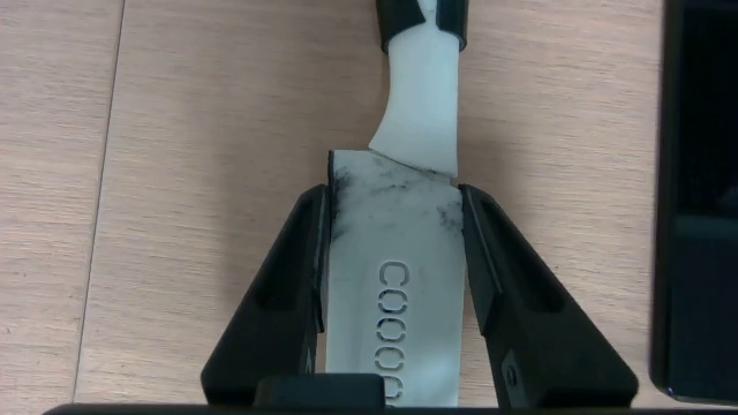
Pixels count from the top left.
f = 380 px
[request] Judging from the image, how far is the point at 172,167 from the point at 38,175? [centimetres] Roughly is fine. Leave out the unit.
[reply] 5
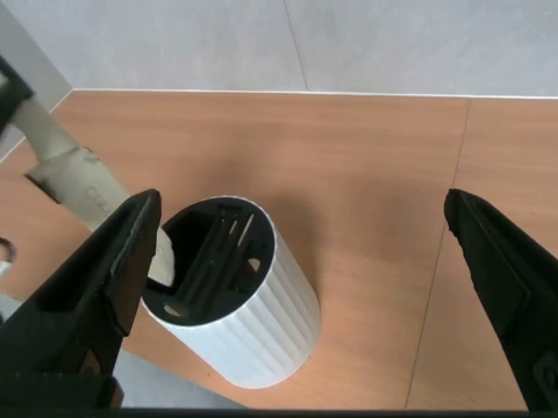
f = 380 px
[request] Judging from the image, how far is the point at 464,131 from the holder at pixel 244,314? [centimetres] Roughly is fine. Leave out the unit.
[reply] 50
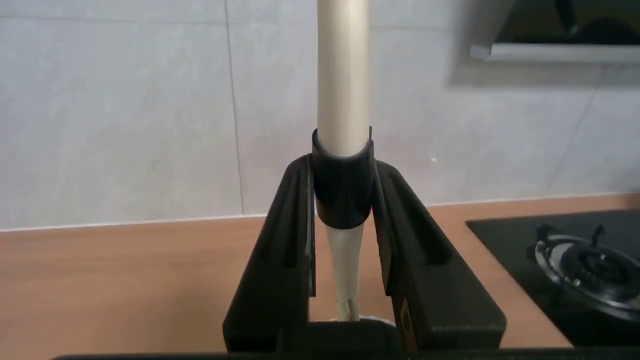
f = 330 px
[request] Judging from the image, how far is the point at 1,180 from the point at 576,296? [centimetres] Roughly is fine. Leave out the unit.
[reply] 112
